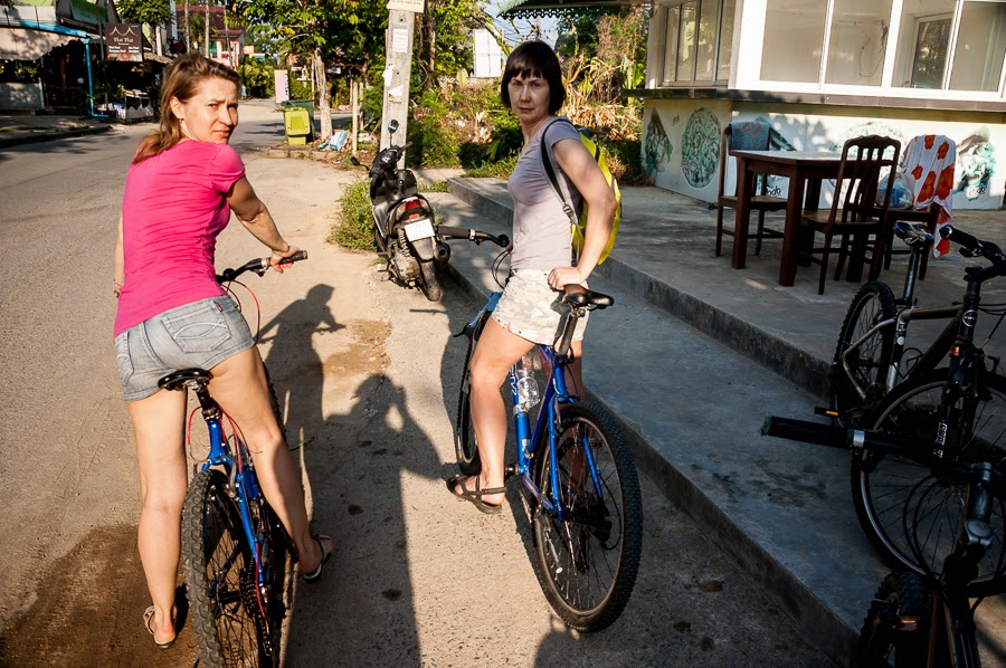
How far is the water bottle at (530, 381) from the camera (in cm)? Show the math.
Opposite edges: (529, 351), (527, 411)
Physical size ≈ 23.2 cm
Apparent size = √((529 − 527)² + (411 − 351)²) = 60 px
Focal length ≈ 760 px
Depth = focal length × physical size / apparent size = 760 × 23.2 / 60 = 293.9 cm
